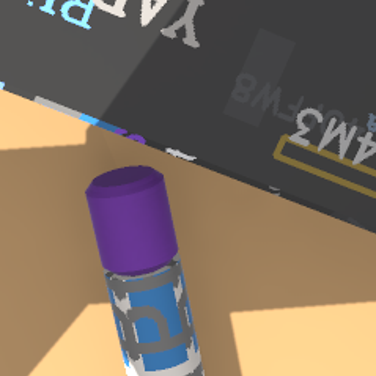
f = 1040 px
Question: What depth would a depth sensor at the camera report for pixel (40, 261)? Answer in mm. No need to be exact. Digits only.
Answer: 128

Question: What depth would a depth sensor at the camera report for pixel (176, 103)? Answer in mm. No need to be exact. Digits only.
Answer: 101

Question: What depth would a depth sensor at the camera report for pixel (76, 140)? Answer in mm. No need to be exact. Digits only.
Answer: 124

